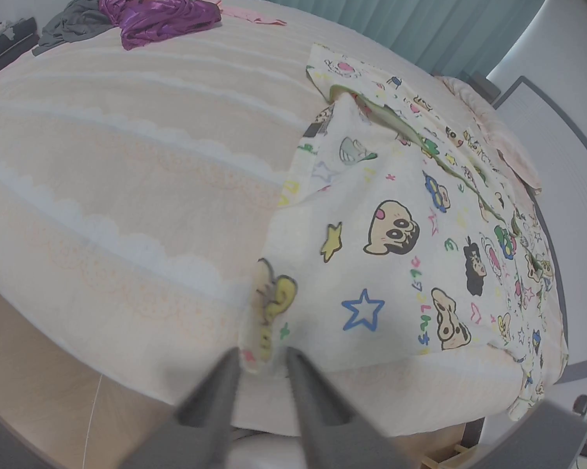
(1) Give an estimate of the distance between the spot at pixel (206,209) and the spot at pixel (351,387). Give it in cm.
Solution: 12.3 cm
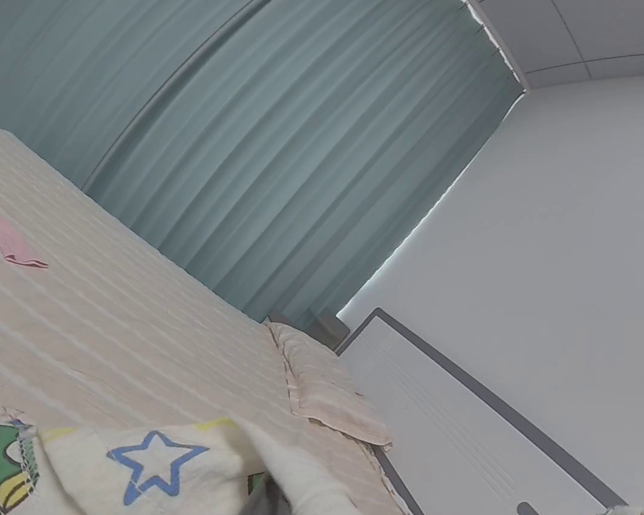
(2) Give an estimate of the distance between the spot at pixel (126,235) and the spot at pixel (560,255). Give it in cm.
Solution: 168.9 cm
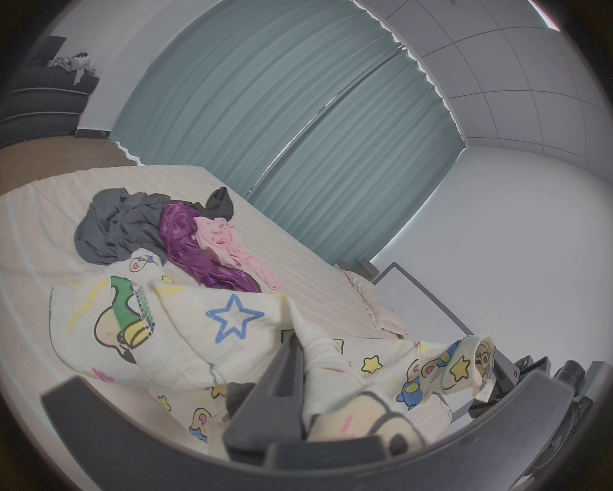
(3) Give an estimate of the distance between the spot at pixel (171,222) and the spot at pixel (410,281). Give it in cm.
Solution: 173.2 cm
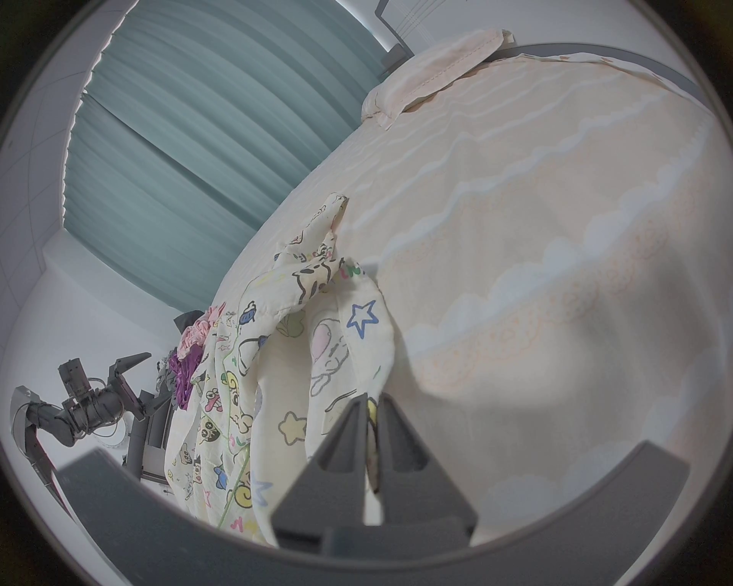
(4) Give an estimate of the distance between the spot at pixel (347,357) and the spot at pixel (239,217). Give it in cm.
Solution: 172.9 cm
